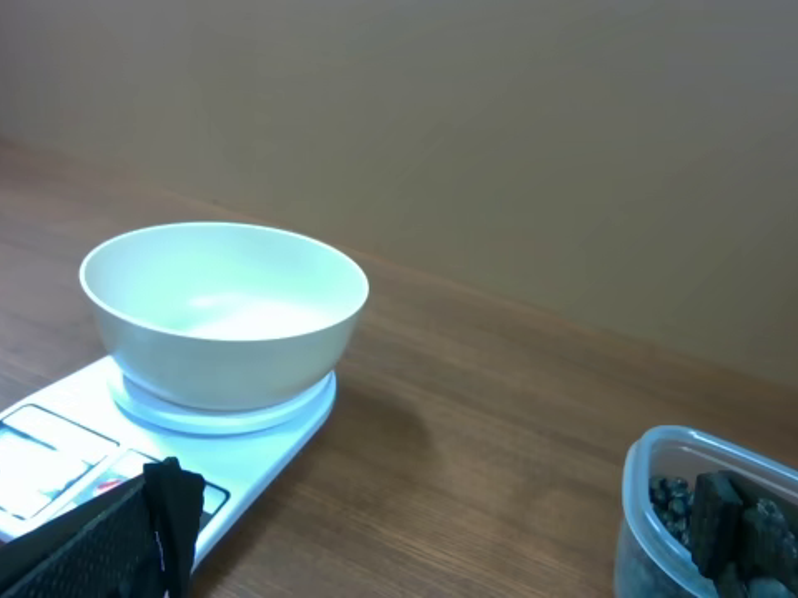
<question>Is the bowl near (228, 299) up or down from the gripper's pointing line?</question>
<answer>down</answer>
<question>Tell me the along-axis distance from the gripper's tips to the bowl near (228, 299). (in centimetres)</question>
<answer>29.3</answer>
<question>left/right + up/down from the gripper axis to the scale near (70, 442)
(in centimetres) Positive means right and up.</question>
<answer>-20.8, -12.3</answer>
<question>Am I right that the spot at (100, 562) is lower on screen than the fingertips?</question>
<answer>yep</answer>
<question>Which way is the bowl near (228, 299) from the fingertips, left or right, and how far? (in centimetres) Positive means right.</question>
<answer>-16.6</answer>
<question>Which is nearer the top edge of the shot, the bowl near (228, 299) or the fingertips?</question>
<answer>the bowl near (228, 299)</answer>
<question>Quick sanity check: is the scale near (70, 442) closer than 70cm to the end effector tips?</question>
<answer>yep</answer>
